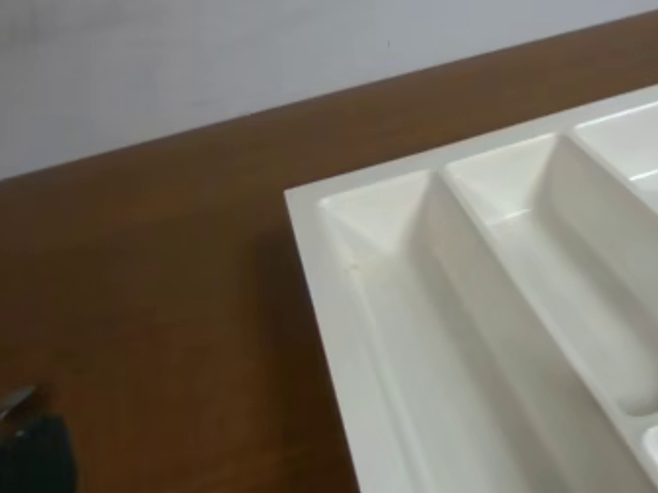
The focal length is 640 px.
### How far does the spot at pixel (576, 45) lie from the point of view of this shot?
58.0 cm

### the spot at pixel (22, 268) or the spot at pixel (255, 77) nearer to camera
The spot at pixel (22, 268)

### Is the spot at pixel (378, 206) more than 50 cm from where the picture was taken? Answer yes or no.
No

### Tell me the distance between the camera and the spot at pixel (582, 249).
35.6 cm

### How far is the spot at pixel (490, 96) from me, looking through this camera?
53.2 cm

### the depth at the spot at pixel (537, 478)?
25.7 cm

